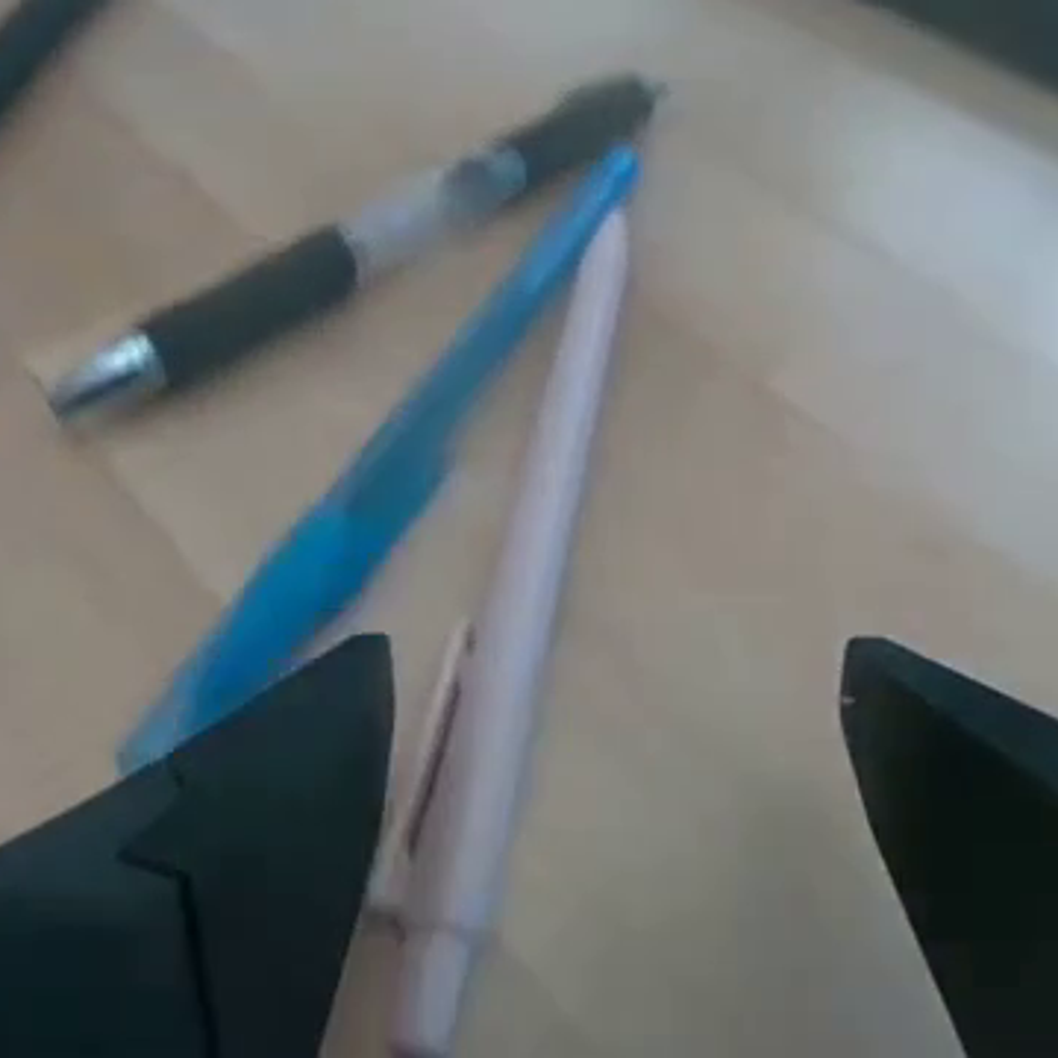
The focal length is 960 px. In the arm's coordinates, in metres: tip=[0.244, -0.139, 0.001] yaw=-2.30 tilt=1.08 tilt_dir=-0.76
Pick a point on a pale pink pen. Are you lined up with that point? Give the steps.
Pale pink pen: pixel (504, 624)
Spot straight below the gripper: (625, 757)
Error right in the image ≈ -0.015 m
Error up in the image ≈ 0.019 m
Image right, in the arm's axes = (cos(yaw), sin(yaw)) = (cos(-2.30), sin(-2.30)) = (-0.666, -0.746)
Image up, in the arm's axes = (-sin(yaw), cos(yaw)) = (0.746, -0.666)
Move = error right × image right + error up × image up = -0.015 × (-0.666, -0.746) + 0.019 × (0.746, -0.666) = (0.024, -0.001) m
Goal = tip + move = (0.244, -0.139) + (0.024, -0.001) = (0.268, -0.140) m
Length of the move = √(0.024² + (-0.001)²) = 0.024 m
Lined up (within 0.02 m)? 0.024 ≥ 0.02, so no
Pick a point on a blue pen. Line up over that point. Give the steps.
Blue pen: pixel (380, 480)
Spot straight below the gripper: (625, 757)
Error right in the image ≈ -0.035 m
Error up in the image ≈ 0.042 m
Image right, in the arm's axes = (cos(yaw), sin(yaw)) = (cos(-2.30), sin(-2.30)) = (-0.666, -0.746)
Image up, in the arm's axes = (-sin(yaw), cos(yaw)) = (0.746, -0.666)
Move = error right × image right + error up × image up = -0.035 × (-0.666, -0.746) + 0.042 × (0.746, -0.666) = (0.055, -0.002) m
Goal = tip + move = (0.244, -0.139) + (0.055, -0.002) = (0.299, -0.141) m
Length of the move = √(0.055² + (-0.002)²) = 0.055 m
Lined up to begin with (within 0.02 m)? 0.055 ≥ 0.02, so no
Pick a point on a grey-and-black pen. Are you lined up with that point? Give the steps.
Grey-and-black pen: pixel (345, 242)
Spot straight below the gripper: (625, 757)
Error right in the image ≈ -0.046 m
Error up in the image ≈ 0.089 m
Image right, in the arm's axes = (cos(yaw), sin(yaw)) = (cos(-2.30), sin(-2.30)) = (-0.666, -0.746)
Image up, in the arm's axes = (-sin(yaw), cos(yaw)) = (0.746, -0.666)
Move = error right × image right + error up × image up = -0.046 × (-0.666, -0.746) + 0.089 × (0.746, -0.666) = (0.097, -0.025) m
Goal = tip + move = (0.244, -0.139) + (0.097, -0.025) = (0.341, -0.164) m
Length of the move = √(0.097² + (-0.025)²) = 0.100 m
Lined up (within 0.02 m)? 0.100 ≥ 0.02, so no
